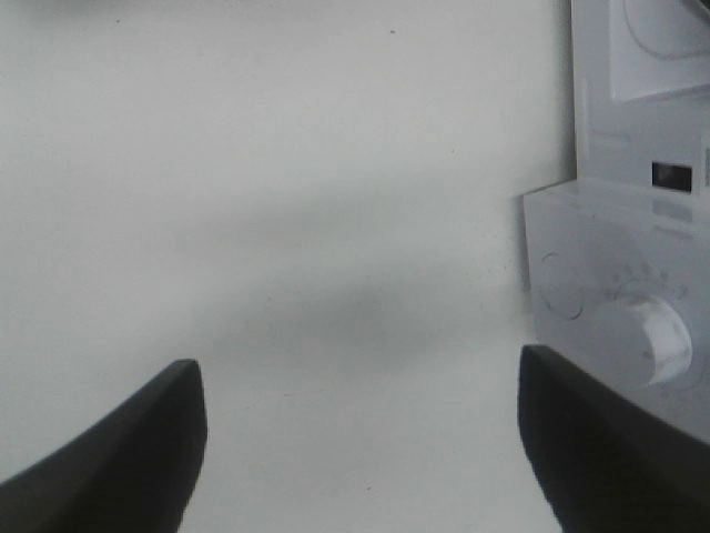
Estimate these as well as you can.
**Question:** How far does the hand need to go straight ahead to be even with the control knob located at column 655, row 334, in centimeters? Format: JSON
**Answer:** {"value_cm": 9}

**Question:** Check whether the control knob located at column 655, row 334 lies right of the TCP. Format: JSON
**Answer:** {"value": true}

